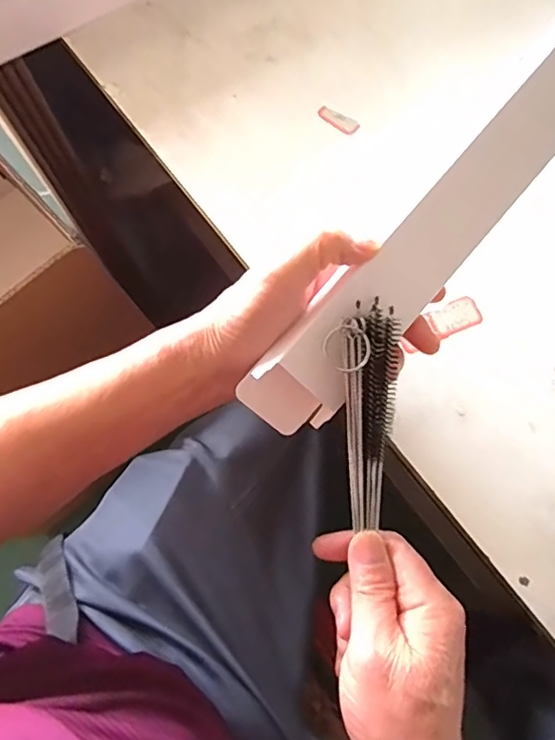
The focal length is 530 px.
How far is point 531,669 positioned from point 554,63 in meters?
0.607

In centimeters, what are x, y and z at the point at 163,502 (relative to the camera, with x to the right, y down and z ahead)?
(-9.6, 11.2, 45.6)

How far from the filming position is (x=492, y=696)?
2.034ft

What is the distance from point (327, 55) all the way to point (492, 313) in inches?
10.23

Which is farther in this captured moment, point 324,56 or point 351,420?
point 324,56

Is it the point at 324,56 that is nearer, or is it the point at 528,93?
the point at 528,93

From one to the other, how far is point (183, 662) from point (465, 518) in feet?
0.716

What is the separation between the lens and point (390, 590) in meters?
0.289

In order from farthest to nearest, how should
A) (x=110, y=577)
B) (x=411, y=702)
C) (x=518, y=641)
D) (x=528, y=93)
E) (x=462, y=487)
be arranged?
(x=518, y=641), (x=110, y=577), (x=462, y=487), (x=528, y=93), (x=411, y=702)

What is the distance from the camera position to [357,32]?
439mm

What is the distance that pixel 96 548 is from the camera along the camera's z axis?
0.442 metres

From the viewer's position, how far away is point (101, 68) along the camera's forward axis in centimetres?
44.6

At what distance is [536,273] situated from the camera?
372 mm

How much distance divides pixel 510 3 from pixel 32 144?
22.89 inches

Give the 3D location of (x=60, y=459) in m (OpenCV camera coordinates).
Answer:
(-0.123, 0.050, 0.308)

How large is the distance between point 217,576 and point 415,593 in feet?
0.678

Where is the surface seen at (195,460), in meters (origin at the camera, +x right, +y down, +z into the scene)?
(-0.073, 0.081, 0.482)

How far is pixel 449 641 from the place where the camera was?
0.267m

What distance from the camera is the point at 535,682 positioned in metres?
0.586

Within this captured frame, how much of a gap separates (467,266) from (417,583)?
222mm

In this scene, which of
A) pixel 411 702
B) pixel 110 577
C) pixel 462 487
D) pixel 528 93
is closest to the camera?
pixel 411 702

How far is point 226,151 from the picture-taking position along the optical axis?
0.423 metres

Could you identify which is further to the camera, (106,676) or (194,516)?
(194,516)
